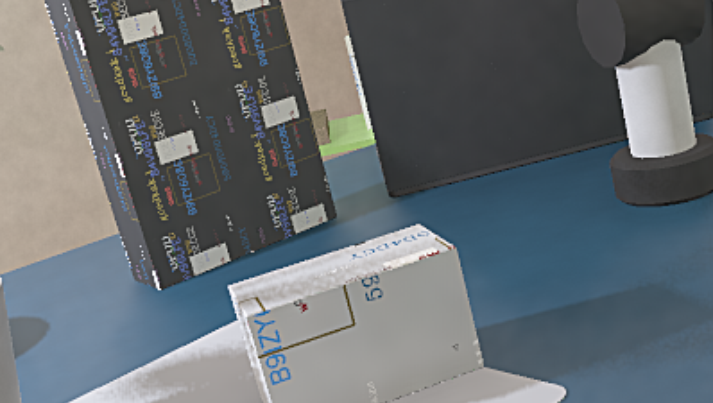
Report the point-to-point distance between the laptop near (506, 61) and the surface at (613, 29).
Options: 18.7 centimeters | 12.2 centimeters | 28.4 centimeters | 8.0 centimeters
18.7 centimeters
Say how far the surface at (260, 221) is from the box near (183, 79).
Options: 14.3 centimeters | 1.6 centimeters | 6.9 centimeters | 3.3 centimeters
14.3 centimeters
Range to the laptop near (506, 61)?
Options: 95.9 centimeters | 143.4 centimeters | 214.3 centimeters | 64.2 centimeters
95.9 centimeters
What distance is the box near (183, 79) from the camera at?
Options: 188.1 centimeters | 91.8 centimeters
91.8 centimeters
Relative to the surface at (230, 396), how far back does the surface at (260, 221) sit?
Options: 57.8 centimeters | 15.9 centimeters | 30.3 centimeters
30.3 centimeters
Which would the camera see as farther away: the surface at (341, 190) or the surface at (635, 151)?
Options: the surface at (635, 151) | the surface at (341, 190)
the surface at (341, 190)
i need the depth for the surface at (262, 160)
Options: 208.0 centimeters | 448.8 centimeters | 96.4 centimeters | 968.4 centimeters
96.4 centimeters
